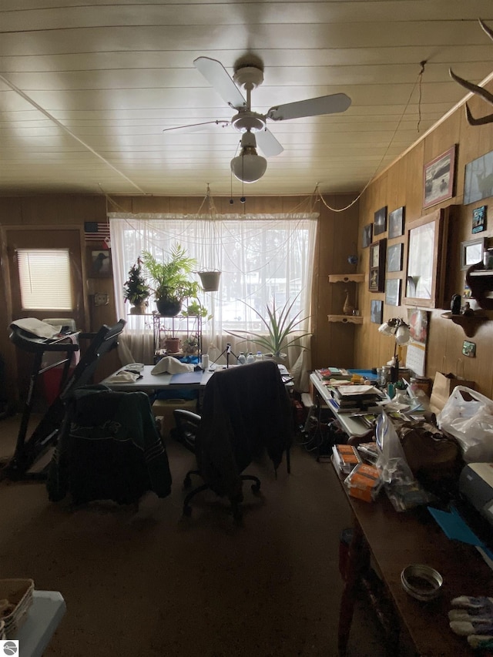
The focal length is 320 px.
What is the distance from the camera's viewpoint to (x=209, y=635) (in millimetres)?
1348

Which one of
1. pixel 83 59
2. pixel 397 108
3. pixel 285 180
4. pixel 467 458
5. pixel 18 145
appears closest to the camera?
pixel 467 458

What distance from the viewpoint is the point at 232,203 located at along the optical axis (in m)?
3.38

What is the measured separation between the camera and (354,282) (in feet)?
11.5

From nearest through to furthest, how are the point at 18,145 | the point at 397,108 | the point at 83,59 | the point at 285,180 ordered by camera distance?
the point at 83,59 → the point at 397,108 → the point at 18,145 → the point at 285,180

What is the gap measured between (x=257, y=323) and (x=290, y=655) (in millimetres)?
2753

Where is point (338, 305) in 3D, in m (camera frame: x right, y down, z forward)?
(1.04, -0.26, 3.58)

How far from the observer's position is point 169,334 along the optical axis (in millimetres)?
3689

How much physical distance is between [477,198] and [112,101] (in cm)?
200

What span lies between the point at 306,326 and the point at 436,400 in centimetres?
194

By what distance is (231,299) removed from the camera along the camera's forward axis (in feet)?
11.9

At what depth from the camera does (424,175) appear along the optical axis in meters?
2.06

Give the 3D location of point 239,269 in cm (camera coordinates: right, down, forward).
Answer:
(-8, -67, 356)

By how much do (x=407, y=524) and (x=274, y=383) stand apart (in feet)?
3.69

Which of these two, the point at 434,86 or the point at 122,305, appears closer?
the point at 434,86

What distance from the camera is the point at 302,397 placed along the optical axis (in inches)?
128

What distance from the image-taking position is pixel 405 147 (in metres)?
2.29

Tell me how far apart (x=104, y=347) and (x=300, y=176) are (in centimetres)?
232

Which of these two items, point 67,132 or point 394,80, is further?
point 67,132

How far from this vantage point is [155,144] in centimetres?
230

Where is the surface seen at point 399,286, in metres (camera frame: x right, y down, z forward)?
(1.17, -0.32, 2.43)

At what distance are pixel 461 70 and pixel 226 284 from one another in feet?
8.35
